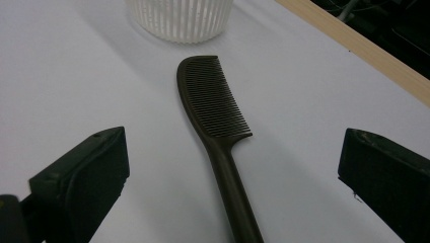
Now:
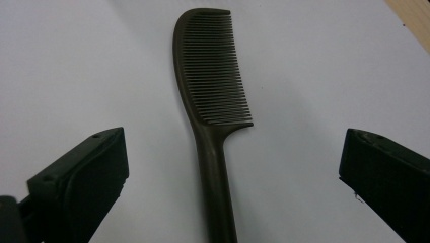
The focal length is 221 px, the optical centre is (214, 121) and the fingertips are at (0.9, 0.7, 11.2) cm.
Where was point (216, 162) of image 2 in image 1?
[228, 165]
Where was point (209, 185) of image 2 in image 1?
[225, 184]
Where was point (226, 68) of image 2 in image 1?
[222, 95]
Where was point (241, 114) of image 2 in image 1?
[241, 128]
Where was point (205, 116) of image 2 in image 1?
[212, 132]
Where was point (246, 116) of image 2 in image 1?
[246, 129]
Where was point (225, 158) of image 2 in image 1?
[235, 162]
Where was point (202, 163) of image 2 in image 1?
[216, 168]
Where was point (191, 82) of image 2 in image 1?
[196, 107]
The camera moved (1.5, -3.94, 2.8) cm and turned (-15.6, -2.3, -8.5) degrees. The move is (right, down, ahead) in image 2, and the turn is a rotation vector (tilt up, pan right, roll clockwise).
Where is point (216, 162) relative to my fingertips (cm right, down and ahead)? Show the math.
Same point in image 1: (228, 165)
Lens distortion: small
Corrected for the turn = (228, 165) rotated by (15.6, 2.3, 8.5) degrees = (234, 107)
Shift in y = 107 - 162 = -55 px
Pixels from centre = 107 - 121 = -14 px
Depth = (focal length × move down - pixels from centre × move ahead) / shift = (221 × (-3.94) - (-14) × 2.8) / (-55) = (-870.74 - (-39.2)) / (-55) = -831.54 / (-55) = 15.1 cm
Right of the camera = (x - centre x) × depth / focal length = (216 - 214) × 15.1 / 221 = 0.1 cm
Down from the camera = (y - centre y) × depth / focal length = (162 - 121) × 15.1 / 221 = 2.8 cm
From the fingertips = (right, down, depth) - fingertips = (0.1, 2.8, 15.1) - (0.9, 0.7, 11.2) = (-0.8, 2.1, 3.9) cm
Would the fingertips close on that exact spot? no
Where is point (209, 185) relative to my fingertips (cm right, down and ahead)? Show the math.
Same point in image 1: (225, 184)
Lens distortion: small
Corrected for the turn = (225, 184) rotated by (15.6, 2.3, 8.5) degrees = (229, 124)
Shift in y = 124 - 185 = -61 px
Pixels from centre = 124 - 121 = 3 px
Depth = (focal length × move down - pixels from centre × move ahead) / shift = (221 × (-3.94) - 3 × 2.8) / (-61) = (-870.74 - 8.4) / (-61) = -879.14 / (-61) = 14.4 cm
Right of the camera = (x - centre x) × depth / focal length = (209 - 214) × 14.4 / 221 = -0.3 cm
Down from the camera = (y - centre y) × depth / focal length = (185 - 121) × 14.4 / 221 = 4.2 cm
From the fingertips = (right, down, depth) - fingertips = (-0.3, 4.2, 14.4) - (0.9, 0.7, 11.2) = (-1.2, 3.5, 3.2) cm
Would the fingertips close on that exact spot? no
